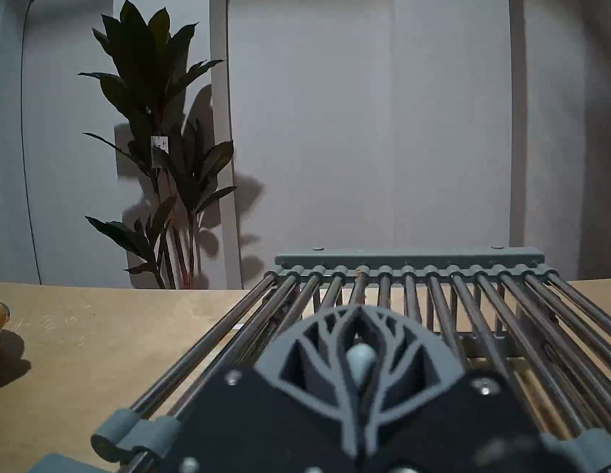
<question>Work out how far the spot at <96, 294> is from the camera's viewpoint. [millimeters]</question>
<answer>489 millimeters.</answer>
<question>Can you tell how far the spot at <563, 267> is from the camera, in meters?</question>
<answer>I'd estimate 1.603 meters.</answer>
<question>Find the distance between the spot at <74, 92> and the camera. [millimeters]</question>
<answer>About 1821 millimeters.</answer>
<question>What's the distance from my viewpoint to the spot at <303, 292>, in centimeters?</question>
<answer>I'd say 20.4 centimeters.</answer>
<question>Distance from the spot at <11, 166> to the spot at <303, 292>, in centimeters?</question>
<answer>Estimated: 241.3 centimeters.</answer>
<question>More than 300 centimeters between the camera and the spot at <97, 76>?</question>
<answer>No.</answer>
